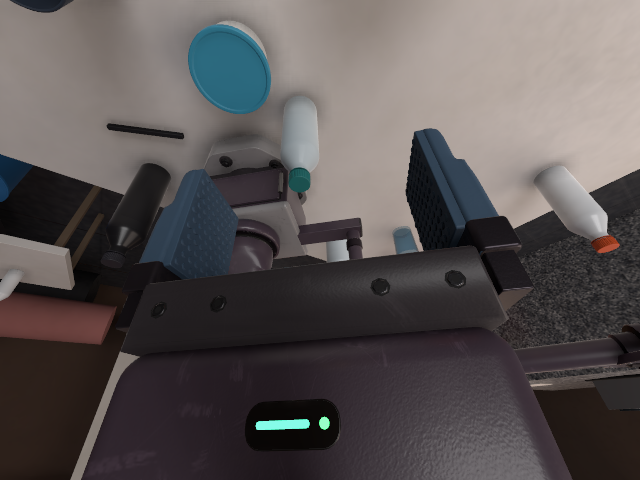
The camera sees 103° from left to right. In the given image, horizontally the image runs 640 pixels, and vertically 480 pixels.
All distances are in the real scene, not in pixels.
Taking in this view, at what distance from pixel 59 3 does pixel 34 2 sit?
36 millimetres

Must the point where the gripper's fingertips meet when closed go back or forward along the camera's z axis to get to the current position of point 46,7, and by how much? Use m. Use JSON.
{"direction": "forward", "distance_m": 0.141}

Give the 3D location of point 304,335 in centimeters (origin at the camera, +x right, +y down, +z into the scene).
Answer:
(-0.4, 2.3, 6.0)

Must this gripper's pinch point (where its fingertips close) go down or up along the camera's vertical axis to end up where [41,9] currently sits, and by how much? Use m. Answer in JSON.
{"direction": "up", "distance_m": 0.212}

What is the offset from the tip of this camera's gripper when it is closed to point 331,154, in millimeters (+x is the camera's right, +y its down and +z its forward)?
(30, -160, 434)

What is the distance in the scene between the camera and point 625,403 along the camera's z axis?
210.9 cm

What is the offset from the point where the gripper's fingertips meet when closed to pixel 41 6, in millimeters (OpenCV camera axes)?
(-292, -219, 141)

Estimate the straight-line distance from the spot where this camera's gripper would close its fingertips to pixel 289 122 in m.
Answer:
0.329

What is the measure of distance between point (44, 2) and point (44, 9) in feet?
0.070

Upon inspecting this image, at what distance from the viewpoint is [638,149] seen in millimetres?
582

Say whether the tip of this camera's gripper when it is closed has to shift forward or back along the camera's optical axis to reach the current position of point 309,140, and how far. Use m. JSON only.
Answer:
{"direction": "forward", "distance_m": 0.256}

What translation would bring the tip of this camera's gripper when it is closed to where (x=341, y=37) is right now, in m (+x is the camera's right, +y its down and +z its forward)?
(0.037, -0.281, 0.261)

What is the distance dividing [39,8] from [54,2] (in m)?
0.022

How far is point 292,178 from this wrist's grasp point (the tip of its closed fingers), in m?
0.238

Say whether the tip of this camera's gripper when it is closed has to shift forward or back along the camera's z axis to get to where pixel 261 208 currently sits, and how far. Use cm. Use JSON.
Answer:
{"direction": "forward", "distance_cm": 31.8}

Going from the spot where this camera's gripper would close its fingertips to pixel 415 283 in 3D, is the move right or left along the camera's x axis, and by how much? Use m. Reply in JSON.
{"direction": "right", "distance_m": 0.027}

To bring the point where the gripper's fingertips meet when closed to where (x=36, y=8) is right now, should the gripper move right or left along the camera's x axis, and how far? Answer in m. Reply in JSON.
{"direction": "left", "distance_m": 0.293}

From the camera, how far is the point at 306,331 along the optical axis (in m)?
0.060

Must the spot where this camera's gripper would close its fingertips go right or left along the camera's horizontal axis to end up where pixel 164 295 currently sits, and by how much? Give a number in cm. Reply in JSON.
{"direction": "left", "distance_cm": 4.1}

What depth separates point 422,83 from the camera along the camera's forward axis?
0.448 m
